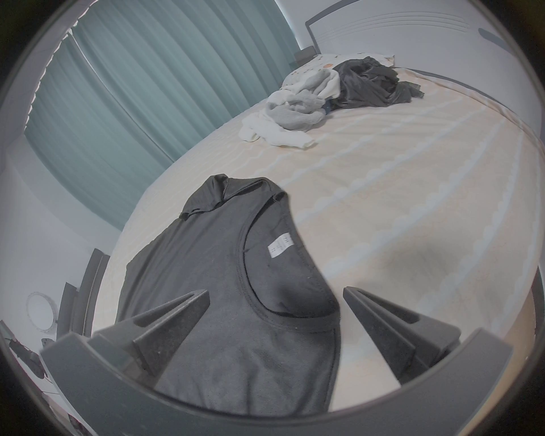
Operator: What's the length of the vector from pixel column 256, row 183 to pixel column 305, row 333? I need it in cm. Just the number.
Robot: 23.1
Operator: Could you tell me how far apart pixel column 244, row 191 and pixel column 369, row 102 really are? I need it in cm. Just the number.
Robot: 37.8
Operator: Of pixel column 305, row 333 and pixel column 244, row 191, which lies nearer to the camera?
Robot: pixel column 305, row 333
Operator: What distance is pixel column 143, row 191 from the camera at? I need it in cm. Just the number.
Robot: 147.2
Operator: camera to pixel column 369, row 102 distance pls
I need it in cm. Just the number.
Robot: 26.4
